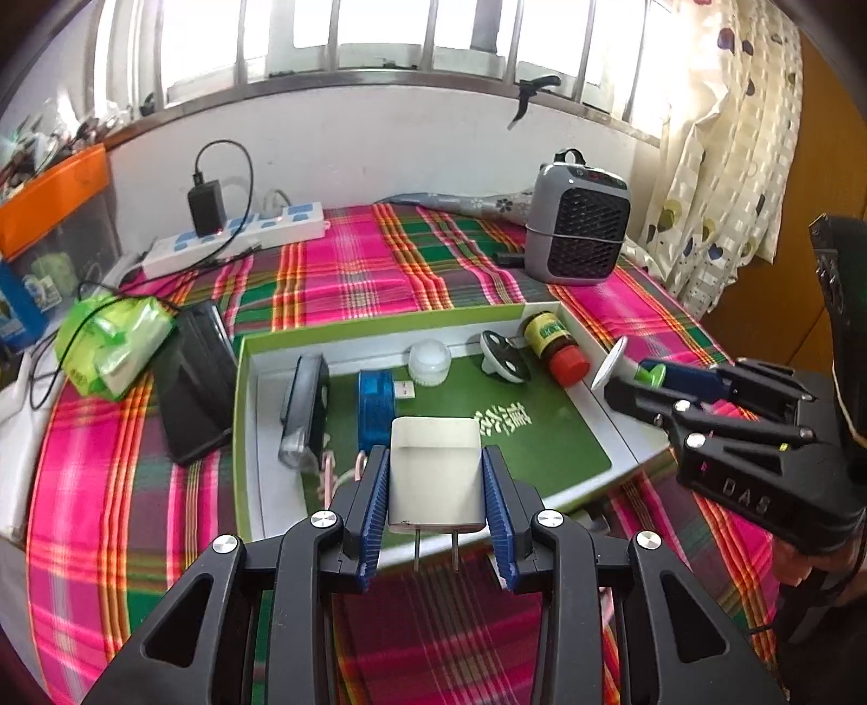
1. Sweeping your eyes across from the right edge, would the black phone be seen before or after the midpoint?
after
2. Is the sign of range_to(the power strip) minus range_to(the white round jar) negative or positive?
positive
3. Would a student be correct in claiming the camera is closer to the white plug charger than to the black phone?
yes
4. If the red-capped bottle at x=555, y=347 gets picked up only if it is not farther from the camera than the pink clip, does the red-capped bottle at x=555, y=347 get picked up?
no
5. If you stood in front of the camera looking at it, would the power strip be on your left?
no
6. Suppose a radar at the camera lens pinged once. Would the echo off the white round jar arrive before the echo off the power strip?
yes
